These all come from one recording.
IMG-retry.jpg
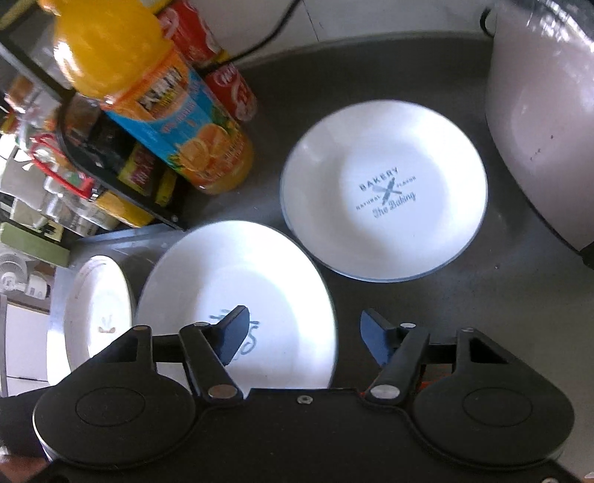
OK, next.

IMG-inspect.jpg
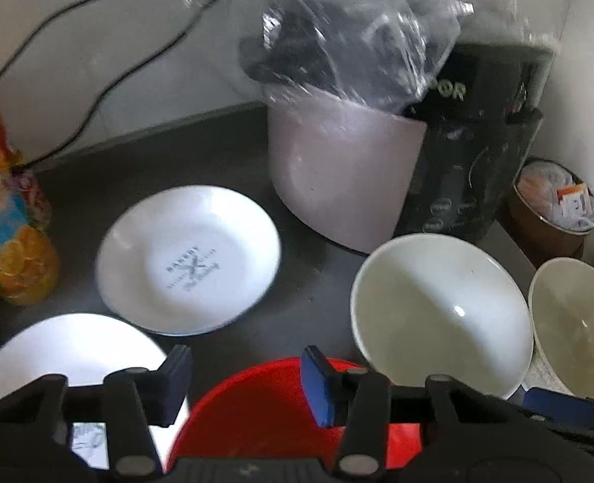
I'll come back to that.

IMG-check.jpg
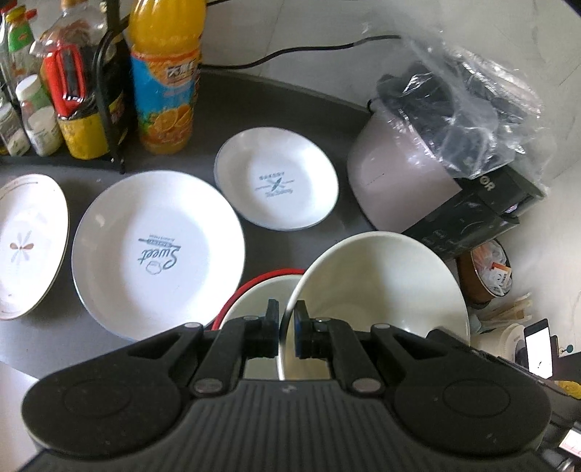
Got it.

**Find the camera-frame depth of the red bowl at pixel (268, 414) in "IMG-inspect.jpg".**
9.4 inches.

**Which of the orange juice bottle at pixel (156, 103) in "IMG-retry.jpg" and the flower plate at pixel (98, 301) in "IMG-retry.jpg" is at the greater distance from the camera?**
The flower plate.

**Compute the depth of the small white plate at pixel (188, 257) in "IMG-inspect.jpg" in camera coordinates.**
14.4 inches.

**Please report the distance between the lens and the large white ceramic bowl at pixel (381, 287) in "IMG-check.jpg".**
7.9 inches.

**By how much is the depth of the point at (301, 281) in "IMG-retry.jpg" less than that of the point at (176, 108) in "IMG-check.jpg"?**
2.7 inches.

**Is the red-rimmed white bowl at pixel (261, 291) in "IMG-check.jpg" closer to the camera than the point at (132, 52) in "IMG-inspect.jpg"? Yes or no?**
Yes.

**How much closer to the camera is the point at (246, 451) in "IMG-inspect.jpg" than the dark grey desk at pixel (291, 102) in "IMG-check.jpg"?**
8.2 inches.

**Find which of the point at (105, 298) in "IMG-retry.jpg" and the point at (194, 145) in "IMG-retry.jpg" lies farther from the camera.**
The point at (105, 298) in "IMG-retry.jpg".

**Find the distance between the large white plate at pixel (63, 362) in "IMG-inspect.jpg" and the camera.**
10.9 inches.

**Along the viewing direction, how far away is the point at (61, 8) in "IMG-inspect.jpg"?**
11.0 inches.

